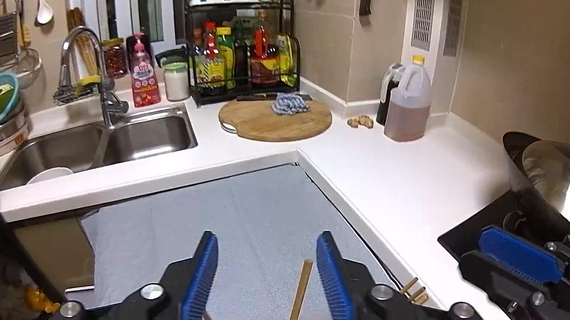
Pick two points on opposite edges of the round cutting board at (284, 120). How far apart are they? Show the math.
Real size ≈ 33.4 cm
Edges: (219, 120), (331, 120)
Apparent size = 331 - 219 = 112 px
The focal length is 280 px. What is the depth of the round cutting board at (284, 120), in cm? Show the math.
Depth = focal length * real size / apparent size = 280 * 33.4 / 112 = 83.5 cm
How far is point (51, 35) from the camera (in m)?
0.750
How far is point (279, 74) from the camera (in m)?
1.033
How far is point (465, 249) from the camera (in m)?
0.404
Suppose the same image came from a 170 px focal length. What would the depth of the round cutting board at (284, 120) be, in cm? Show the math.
Depth = focal length * real size / apparent size = 170 * 33.4 / 112 = 50.7 cm
